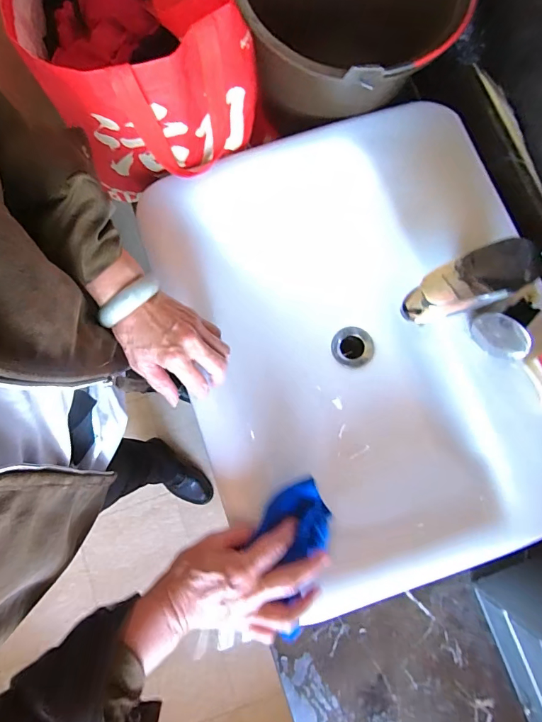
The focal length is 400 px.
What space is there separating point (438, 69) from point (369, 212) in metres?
0.215

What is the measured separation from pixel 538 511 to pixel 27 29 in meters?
0.780

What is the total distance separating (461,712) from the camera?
19.62 inches

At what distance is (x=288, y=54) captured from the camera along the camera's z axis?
0.414 metres

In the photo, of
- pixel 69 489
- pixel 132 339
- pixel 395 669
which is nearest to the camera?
pixel 69 489

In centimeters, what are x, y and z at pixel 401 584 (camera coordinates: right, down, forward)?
(13.4, 23.1, 42.5)

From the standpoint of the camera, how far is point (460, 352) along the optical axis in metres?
0.505

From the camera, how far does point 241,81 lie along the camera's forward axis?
43.2cm

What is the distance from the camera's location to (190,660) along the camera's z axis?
109.1cm

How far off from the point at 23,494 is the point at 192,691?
1.177 meters

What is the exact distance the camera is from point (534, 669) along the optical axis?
0.426 metres

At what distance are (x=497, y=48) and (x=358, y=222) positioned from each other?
0.761ft

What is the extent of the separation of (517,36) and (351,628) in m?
0.691

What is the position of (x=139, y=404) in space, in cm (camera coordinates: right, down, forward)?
(-37.4, 11.9, 111.4)

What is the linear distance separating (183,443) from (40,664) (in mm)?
840

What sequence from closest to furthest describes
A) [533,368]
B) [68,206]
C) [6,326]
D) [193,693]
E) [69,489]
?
1. [6,326]
2. [69,489]
3. [68,206]
4. [533,368]
5. [193,693]

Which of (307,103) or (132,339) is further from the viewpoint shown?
(307,103)

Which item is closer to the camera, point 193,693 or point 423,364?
point 423,364

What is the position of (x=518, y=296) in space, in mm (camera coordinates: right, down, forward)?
(268, -72, 440)

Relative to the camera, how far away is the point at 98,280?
346 millimetres

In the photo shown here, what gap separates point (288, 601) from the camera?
0.378 metres

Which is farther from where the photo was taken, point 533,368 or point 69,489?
point 533,368

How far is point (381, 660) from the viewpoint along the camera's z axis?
505 mm
